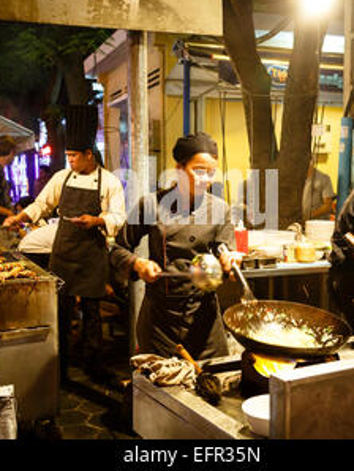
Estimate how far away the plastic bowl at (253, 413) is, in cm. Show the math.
Edge pixels: (260, 394), (260, 436)
Physical size ≈ 14.9 cm
Size in the image = 436 - 394 = 42 px
Focal length ≈ 490 px
Depth = focal length · physical size / size in the image = 490 · 14.9 / 42 = 173.8 cm
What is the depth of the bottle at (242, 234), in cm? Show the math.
Edge pixels: (241, 219), (242, 253)
Physical size ≈ 34.6 cm
Size in the image = √((242 - 241)² + (253 - 219)²) = 34 px
Depth = focal length · physical size / size in the image = 490 · 34.6 / 34 = 498.6 cm
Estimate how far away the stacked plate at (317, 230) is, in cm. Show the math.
Edge pixels: (304, 231), (334, 231)
Physical size ≈ 35.1 cm
Size in the image = 334 - 304 = 30 px
Depth = focal length · physical size / size in the image = 490 · 35.1 / 30 = 573.3 cm
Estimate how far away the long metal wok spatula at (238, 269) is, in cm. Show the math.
Edge pixels: (219, 244), (251, 300)
Physical size ≈ 36.5 cm
Size in the image = √((251 - 219)² + (300 - 244)²) = 64 px
Depth = focal length · physical size / size in the image = 490 · 36.5 / 64 = 279.5 cm
